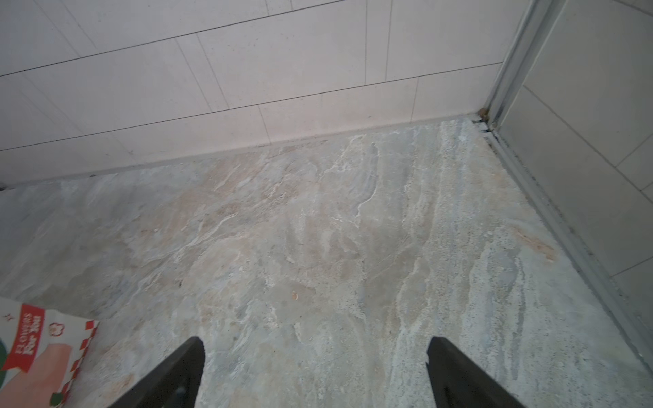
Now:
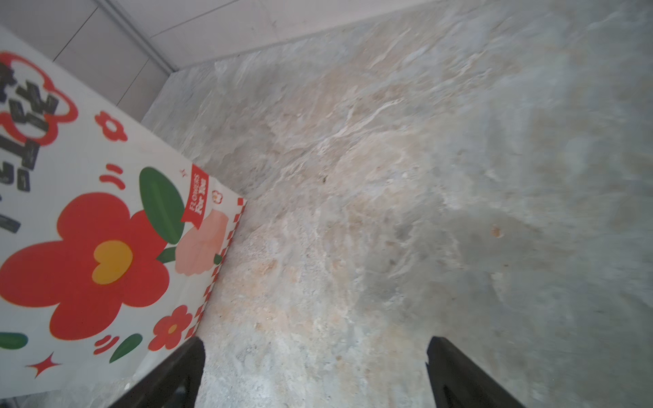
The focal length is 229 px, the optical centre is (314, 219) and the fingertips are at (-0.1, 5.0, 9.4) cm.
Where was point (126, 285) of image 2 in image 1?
out of view
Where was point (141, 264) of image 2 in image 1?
out of view
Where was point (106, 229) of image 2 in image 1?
out of view
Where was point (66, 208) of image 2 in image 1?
out of view
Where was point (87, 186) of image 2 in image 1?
out of view
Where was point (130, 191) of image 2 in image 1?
out of view
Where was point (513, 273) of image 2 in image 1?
[304, 320]
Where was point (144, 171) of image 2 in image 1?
out of view
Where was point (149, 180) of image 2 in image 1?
out of view
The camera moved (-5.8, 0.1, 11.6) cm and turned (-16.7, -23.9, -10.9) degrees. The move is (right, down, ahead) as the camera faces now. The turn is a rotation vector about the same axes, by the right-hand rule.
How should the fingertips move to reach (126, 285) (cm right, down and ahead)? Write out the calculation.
Same point in image 1: out of view, so can't triangulate
Estimated depth ≈ 19.3 cm
Right of the camera ≈ -15.8 cm
Down from the camera ≈ 5.2 cm
From the fingertips = (right, down, depth) - fingertips = (-15.8, 5.2, 19.3) - (-0.1, 5.0, 9.4) = (-15.7, 0.2, 9.9) cm
Would the fingertips close on that exact spot? no
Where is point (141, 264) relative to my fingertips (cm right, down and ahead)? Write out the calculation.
Same point in image 1: out of view, so can't triangulate
Estimated depth ≈ 19.9 cm
Right of the camera ≈ -15.0 cm
Down from the camera ≈ 3.6 cm
From the fingertips = (right, down, depth) - fingertips = (-15.0, 3.6, 19.9) - (-0.1, 5.0, 9.4) = (-14.9, -1.4, 10.5) cm
Would the fingertips close on that exact spot? no
